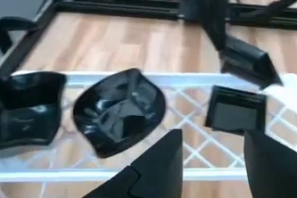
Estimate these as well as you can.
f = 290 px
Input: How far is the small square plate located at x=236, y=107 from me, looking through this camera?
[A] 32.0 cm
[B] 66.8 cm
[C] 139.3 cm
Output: [A] 32.0 cm
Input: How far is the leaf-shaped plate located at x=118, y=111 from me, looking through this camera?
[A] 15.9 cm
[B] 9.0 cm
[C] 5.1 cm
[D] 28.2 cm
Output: [D] 28.2 cm
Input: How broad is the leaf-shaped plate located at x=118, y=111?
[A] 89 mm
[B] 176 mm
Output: [A] 89 mm
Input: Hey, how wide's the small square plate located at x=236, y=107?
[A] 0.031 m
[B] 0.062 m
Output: [B] 0.062 m
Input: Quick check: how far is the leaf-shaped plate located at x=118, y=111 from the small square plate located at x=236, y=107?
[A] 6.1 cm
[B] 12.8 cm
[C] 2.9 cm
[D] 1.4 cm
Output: [B] 12.8 cm
